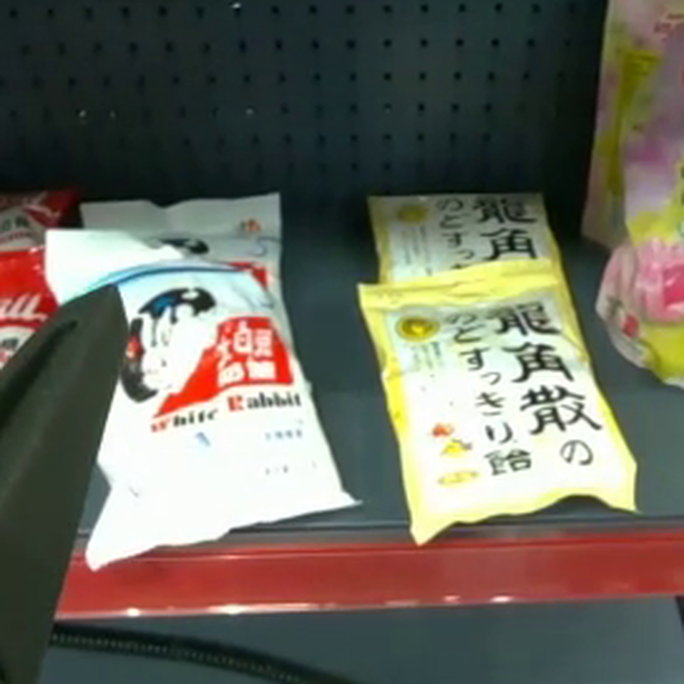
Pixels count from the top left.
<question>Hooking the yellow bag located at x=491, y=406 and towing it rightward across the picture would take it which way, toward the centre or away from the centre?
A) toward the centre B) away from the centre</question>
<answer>B</answer>
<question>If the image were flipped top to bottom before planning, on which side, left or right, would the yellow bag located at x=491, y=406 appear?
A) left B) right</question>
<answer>B</answer>
